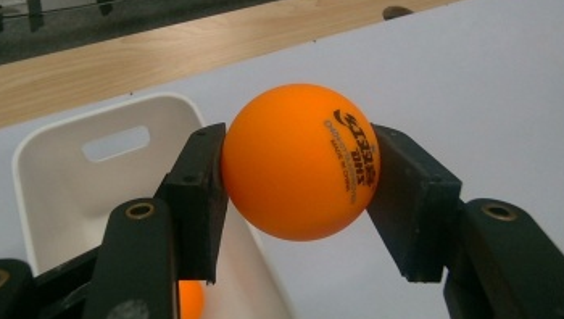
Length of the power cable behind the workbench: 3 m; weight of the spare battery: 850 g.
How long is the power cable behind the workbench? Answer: The power cable behind the workbench is 3 m long.
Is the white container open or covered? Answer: Open at the top
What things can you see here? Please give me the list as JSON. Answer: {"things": ["orange ball with dark printing", "black gripper fingers", "white plastic container", "another orange object partly hidden in the container", "pale grey surface", "wood-coloured strip"]}
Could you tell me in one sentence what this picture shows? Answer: A black gripper holds an orange ball with dark printing on it above a pale surface, next to a white plastic container.
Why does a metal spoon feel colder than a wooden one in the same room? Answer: Metal conducts heat away from your hand faster than wood does.
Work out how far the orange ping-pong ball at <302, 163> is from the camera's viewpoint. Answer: Maybe 3 in.
